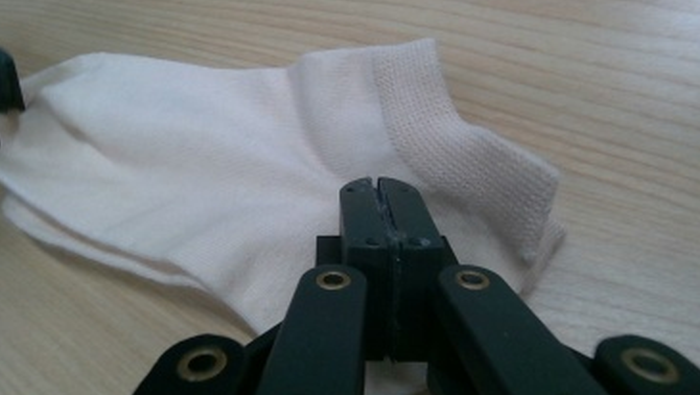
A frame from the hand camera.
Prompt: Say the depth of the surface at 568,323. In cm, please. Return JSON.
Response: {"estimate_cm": 9.5}

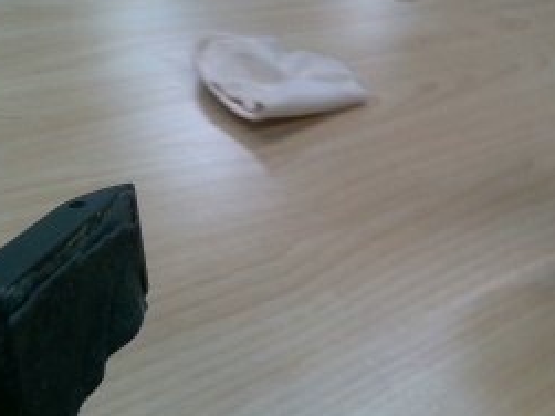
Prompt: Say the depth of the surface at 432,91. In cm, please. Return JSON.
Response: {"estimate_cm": 32.2}

